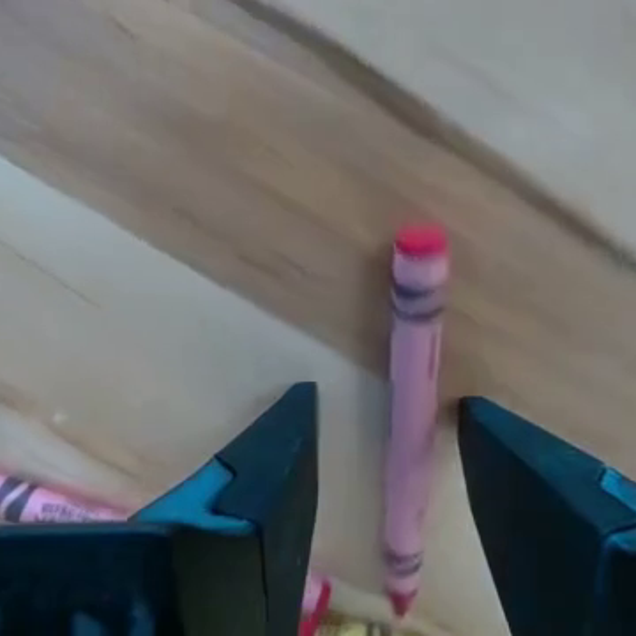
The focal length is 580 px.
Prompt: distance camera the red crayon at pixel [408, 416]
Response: 10.4 centimetres.

